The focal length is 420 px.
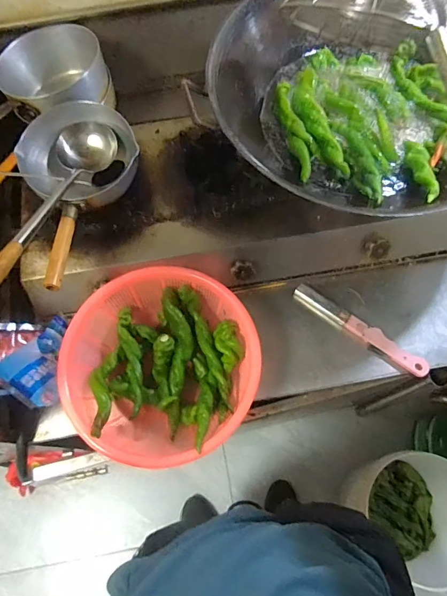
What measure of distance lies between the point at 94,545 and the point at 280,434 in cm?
73.8

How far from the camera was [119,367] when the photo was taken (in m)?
0.75

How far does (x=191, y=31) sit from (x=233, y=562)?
3.378 ft

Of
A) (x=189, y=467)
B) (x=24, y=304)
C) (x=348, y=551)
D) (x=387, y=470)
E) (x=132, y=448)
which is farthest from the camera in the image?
(x=189, y=467)

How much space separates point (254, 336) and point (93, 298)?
0.943 ft

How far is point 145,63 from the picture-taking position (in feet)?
3.30

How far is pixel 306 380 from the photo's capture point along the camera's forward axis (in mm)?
778

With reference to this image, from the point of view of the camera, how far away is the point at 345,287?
2.719 ft

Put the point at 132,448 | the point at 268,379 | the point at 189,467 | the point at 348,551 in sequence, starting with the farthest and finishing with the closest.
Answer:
the point at 189,467 > the point at 268,379 > the point at 132,448 > the point at 348,551

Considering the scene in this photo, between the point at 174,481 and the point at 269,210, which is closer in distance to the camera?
the point at 269,210

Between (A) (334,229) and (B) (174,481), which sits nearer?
(A) (334,229)

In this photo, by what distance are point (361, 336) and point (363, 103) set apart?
421 millimetres

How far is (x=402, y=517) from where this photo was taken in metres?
1.23

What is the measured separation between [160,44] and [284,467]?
1314mm

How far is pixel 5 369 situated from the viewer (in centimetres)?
71.8

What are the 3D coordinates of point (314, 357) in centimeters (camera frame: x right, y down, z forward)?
(17.3, 11.4, 79.6)

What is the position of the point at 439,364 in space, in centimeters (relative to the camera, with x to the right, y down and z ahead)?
(39.6, 12.1, 76.3)

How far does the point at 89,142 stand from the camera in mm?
782

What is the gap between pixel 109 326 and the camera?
78.3cm

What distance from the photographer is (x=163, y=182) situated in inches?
31.98

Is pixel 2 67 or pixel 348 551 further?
pixel 2 67

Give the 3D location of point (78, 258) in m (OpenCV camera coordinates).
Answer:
(-0.267, -0.072, 0.767)

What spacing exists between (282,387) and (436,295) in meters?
0.36
